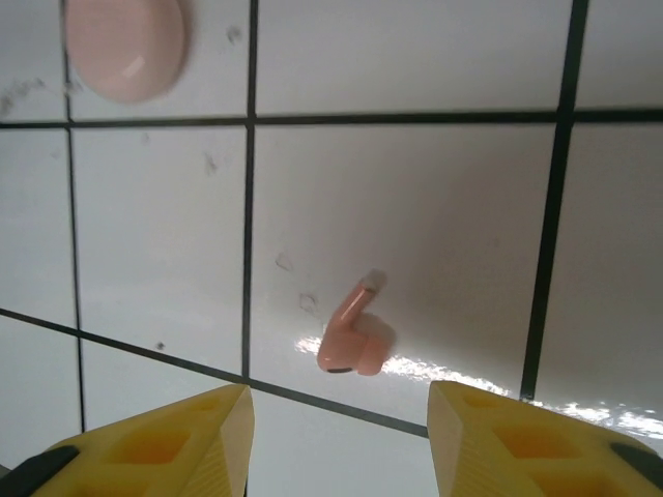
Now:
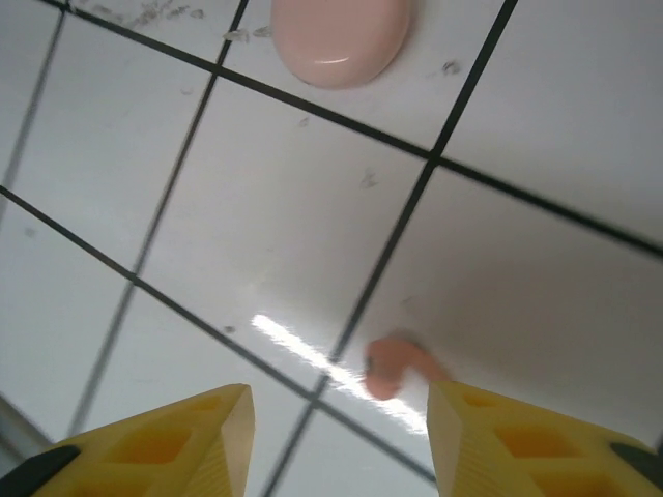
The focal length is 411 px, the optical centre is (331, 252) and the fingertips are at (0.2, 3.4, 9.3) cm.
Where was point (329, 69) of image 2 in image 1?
[135, 83]
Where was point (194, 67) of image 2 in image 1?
[52, 130]
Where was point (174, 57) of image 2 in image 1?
[36, 129]
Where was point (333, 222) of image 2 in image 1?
[198, 215]
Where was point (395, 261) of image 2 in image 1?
[255, 224]
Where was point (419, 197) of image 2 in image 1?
[253, 161]
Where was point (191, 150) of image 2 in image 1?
[77, 202]
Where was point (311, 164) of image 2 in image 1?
[163, 172]
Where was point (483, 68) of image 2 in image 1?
[257, 22]
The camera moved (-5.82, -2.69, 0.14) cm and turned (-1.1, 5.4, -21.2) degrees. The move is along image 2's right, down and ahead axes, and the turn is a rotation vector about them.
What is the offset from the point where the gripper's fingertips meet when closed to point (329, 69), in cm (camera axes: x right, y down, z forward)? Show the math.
Match in image 1: (135, 83)
Lens distortion: small
Without the rotation = (135, 83) rotated by (1.1, -5.4, 21.2) degrees = (166, -4)
Shift in x = 166 − 329 = -163 px
Pixels from centre = 166 − 331 = -165 px
Depth = (focal length × move right − pixels from centre × move ahead) ÷ shift = (411 × (-5.82) − (-165) × 0.14) ÷ (-163) = (-2392.02 − (-23.1)) ÷ (-163) = -2368.92 ÷ (-163) = 14.5 cm
Right of the camera = (x − centre x) × depth ÷ focal length = (329 − 331) × 14.5 ÷ 411 = -0.1 cm
Down from the camera = (y − centre y) × depth ÷ focal length = (69 − 252) × 14.5 ÷ 411 = -6.5 cm
Offset = (right, down, depth) − fingertips = (-0.1, -6.5, 14.5) − (0.2, 3.4, 9.3) = (-0.3, -9.9, 5.2) cm
Between the fingers? no
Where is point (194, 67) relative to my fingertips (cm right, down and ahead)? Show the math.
Match in image 1: (52, 130)
Lens distortion: small
Without the rotation = (52, 130) rotated by (1.1, -5.4, 21.2) degrees = (61, 6)
Shift in x = 61 − 194 = -133 px
Pixels from centre = 61 − 331 = -270 px
Depth = (focal length × move right − pixels from centre × move ahead) ÷ shift = (411 × (-5.82) − (-270) × 0.14) ÷ (-133) = (-2392.02 − (-37.8)) ÷ (-133) = -2354.22 ÷ (-133) = 17.7 cm
Right of the camera ≈ -6.0 cm
Down from the camera ≈ -8.1 cm
Offset = (right, down, depth) − fingertips = (-6.0, -8.1, 17.7) − (0.2, 3.4, 9.3) = (-6.2, -11.5, 8.4) cm
Between the fingers? no
